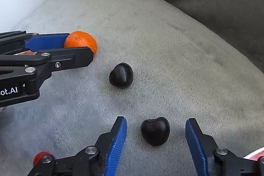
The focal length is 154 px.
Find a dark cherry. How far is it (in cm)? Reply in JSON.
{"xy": [154, 131], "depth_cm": 11.2}
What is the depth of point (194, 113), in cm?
13.5
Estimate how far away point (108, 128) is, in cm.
12.6
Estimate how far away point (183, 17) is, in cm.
19.4
